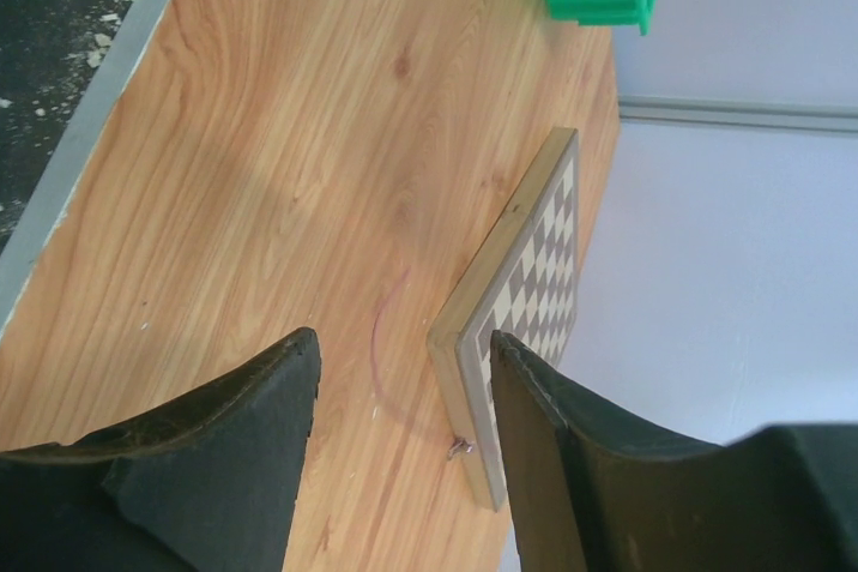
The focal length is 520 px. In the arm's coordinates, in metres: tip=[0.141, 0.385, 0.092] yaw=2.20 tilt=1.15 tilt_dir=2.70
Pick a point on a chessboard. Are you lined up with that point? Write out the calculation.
Chessboard: at (513, 296)
Going straight down, the gripper lands at: (205, 290)
Error right in the image ~ 0.261 m
Error up in the image ~ -0.109 m
Image right, in the arm's axes = (cos(yaw), sin(yaw)) = (cos(2.20), sin(2.20)) = (-0.589, 0.808)
Image up, in the arm's axes = (-sin(yaw), cos(yaw)) = (-0.808, -0.589)
Move = error right * image right + error up * image up = 0.261 * (-0.589, 0.808) + (-0.109) * (-0.808, -0.589) = (-0.066, 0.275) m
Target = tip + move = (0.141, 0.385) + (-0.066, 0.275) = (0.075, 0.660) m
Distance to move = sqrt((-0.066)**2 + 0.275**2) = 0.283 m
Lined up (within 0.02 m)? 0.283 >= 0.02, so no
